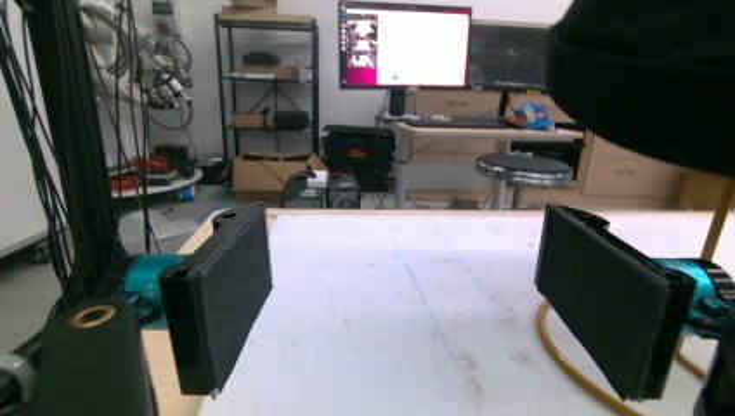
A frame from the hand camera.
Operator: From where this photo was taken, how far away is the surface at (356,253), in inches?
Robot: 14.4 in.
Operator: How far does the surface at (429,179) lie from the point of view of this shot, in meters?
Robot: 2.563 m.
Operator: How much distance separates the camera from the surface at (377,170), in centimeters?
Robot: 289.2 cm.
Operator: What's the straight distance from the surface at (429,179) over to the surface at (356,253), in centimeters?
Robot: 225.2 cm.
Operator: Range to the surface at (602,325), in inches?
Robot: 3.1 in.
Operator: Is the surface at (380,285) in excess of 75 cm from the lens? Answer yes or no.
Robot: No.
